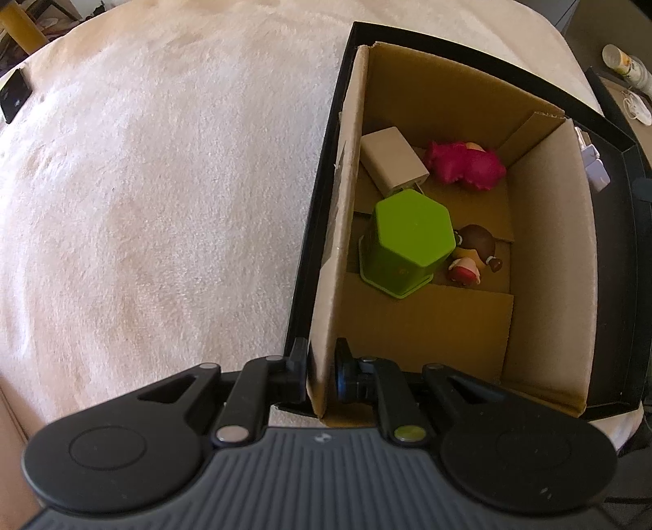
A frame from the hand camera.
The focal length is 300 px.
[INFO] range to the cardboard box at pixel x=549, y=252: 6.5 inches
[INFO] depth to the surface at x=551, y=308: 6.2 inches
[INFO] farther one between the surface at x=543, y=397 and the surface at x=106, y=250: the surface at x=106, y=250
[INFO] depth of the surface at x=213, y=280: 8.3 inches
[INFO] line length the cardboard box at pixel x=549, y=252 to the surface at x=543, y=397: 3.9 inches
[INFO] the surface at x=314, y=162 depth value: 9.1 inches
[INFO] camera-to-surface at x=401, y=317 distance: 7.9 inches
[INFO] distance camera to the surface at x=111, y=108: 9.4 inches
